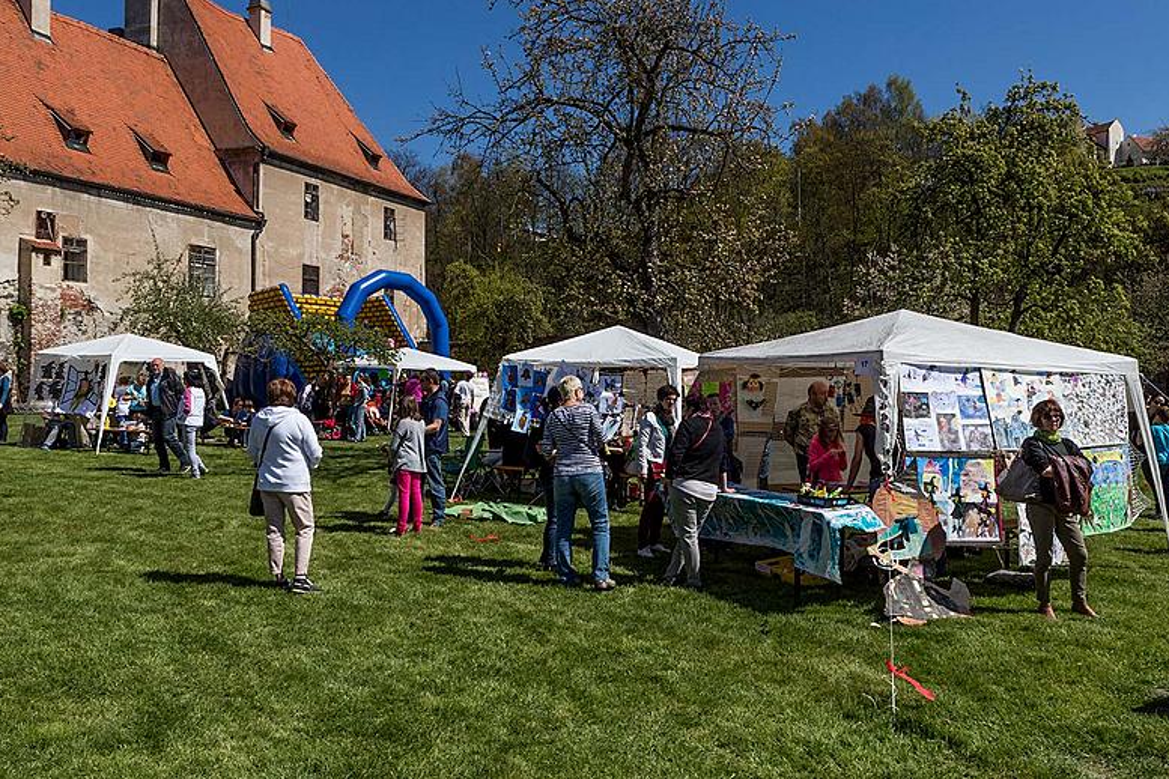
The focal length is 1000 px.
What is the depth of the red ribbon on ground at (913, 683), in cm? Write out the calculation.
Endpoints: (885, 664), (935, 698)
True size ≈ 38.9 cm
Apparent size = √((935 - 885)² + (698 - 664)²) = 60 px
Distance = focal length · true size / apparent size = 1000 · 38.9 / 60 = 648.3 cm
